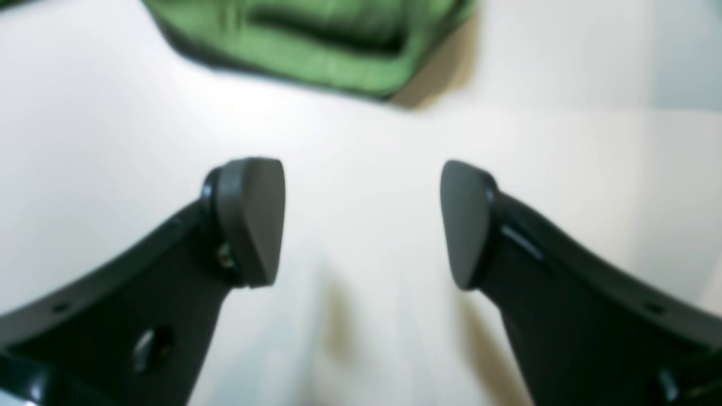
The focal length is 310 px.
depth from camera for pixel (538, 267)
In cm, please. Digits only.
6.6

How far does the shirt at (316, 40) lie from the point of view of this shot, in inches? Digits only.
7.4

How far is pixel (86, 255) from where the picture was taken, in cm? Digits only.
16.2

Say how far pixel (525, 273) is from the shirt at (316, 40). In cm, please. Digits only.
17.6

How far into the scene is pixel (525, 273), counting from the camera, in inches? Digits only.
2.7

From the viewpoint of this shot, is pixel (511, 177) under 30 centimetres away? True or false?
True.

